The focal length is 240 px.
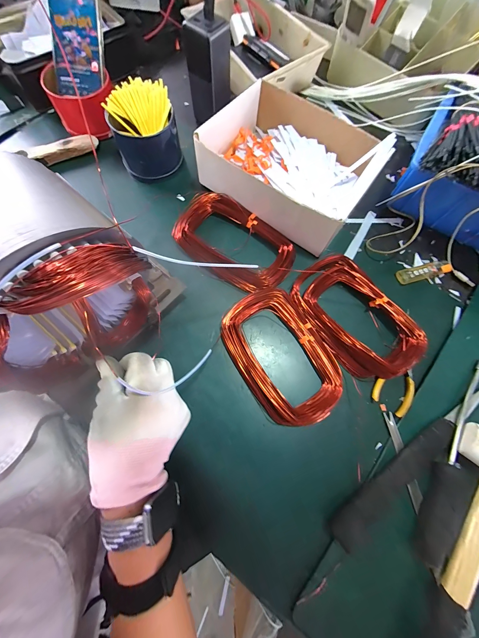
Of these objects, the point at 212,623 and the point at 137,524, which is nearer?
the point at 137,524

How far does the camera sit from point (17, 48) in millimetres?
453

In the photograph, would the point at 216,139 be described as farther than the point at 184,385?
Yes

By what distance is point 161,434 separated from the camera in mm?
220

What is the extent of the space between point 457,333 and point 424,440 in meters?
0.161

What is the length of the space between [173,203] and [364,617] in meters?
0.583

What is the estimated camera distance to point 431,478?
11.14 inches

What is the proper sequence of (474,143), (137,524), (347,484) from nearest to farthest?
(137,524) < (347,484) < (474,143)

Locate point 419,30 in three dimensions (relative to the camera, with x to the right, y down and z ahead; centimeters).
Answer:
(30.5, -48.8, 41.4)

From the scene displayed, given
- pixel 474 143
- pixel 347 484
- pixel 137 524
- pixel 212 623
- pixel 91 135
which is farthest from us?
pixel 212 623

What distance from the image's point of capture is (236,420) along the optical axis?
1.011 feet

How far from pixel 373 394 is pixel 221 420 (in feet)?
0.654

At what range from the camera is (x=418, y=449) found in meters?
0.291

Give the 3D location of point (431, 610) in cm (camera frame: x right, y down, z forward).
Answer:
(19.0, 28.9, 24.2)

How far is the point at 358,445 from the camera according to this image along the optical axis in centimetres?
30.4

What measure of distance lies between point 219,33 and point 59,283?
1.463ft

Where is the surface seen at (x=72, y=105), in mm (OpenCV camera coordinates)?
(-267, -342, 392)

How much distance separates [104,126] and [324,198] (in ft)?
1.308

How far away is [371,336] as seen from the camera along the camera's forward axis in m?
0.347

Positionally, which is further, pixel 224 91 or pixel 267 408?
pixel 224 91

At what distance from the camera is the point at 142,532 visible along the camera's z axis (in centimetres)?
19.9

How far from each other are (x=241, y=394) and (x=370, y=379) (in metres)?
0.174

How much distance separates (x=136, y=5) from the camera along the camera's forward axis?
504mm
